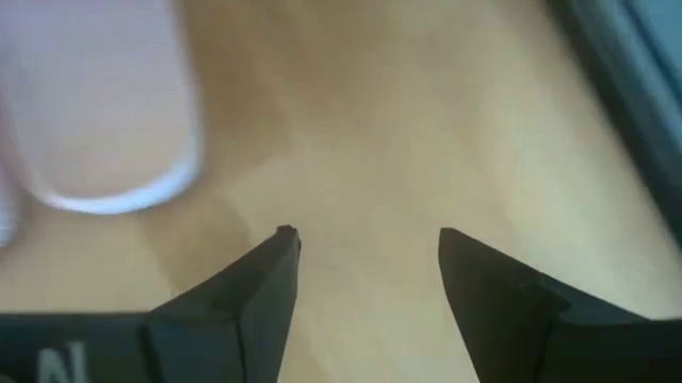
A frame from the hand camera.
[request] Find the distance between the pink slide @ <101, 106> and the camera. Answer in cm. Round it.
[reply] It's roughly 18 cm from the lens.
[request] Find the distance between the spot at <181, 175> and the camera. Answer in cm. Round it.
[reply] It's roughly 18 cm from the lens.
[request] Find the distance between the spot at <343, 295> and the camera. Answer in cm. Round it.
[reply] It's roughly 19 cm from the lens.
